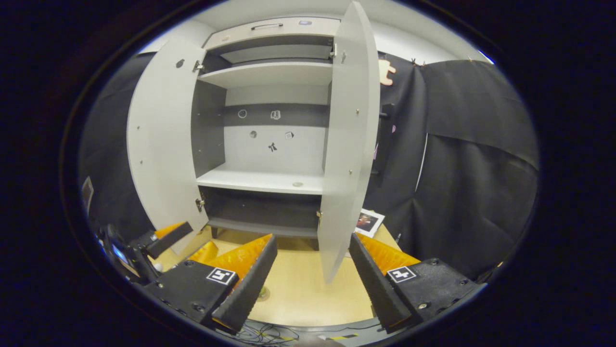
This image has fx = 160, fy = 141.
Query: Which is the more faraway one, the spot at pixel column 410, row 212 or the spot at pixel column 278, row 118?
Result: the spot at pixel column 410, row 212
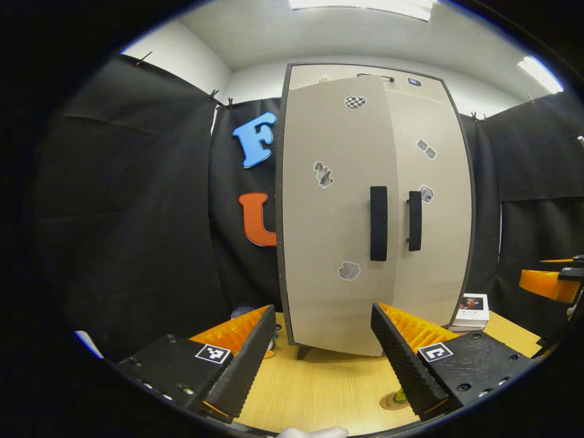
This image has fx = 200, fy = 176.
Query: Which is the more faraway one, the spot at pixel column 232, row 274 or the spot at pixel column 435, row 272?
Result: the spot at pixel column 232, row 274
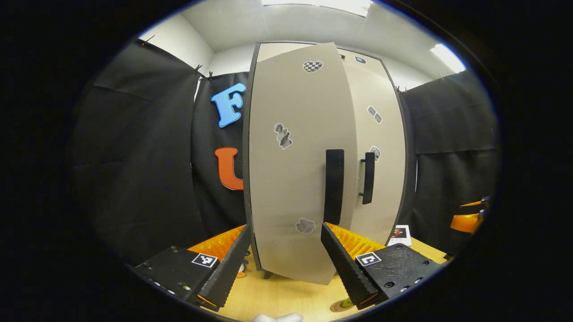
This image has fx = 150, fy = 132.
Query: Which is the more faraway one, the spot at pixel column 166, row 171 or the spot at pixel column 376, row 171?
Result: the spot at pixel column 166, row 171
